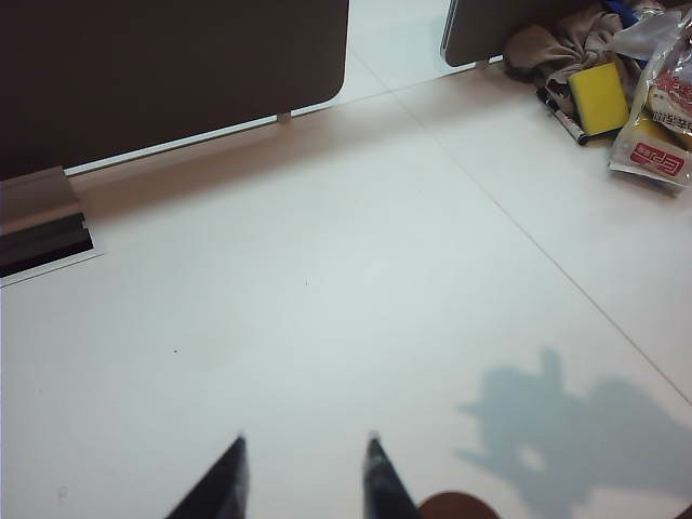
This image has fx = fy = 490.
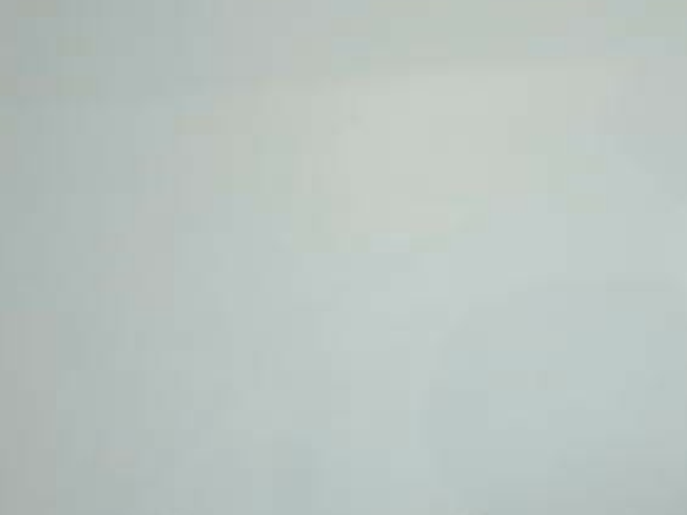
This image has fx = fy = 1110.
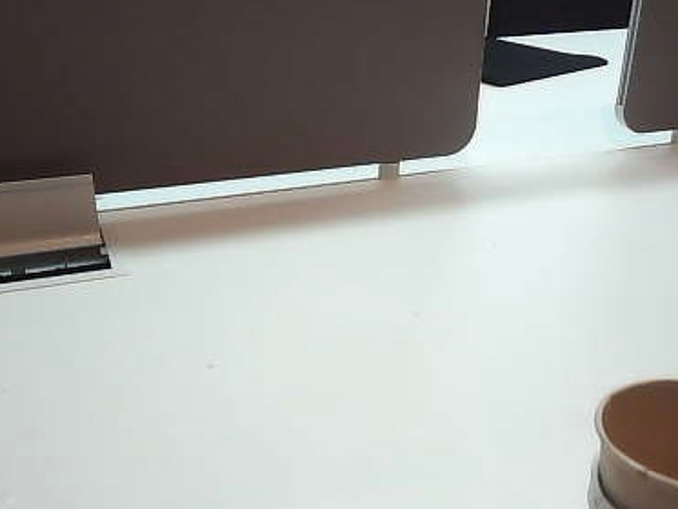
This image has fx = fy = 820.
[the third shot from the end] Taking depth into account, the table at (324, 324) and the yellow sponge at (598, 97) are 0.591 m apart.
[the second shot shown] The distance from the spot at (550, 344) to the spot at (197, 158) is 0.124 m.
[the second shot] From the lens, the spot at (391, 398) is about 0.259 m away.
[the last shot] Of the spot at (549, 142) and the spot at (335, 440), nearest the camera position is the spot at (335, 440).
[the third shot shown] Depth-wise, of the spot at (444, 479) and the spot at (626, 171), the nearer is the spot at (444, 479).
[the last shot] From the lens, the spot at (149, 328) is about 0.620 m away.
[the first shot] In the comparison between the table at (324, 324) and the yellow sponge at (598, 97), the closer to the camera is the table.
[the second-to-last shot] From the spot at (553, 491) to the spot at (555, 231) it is 0.080 m.
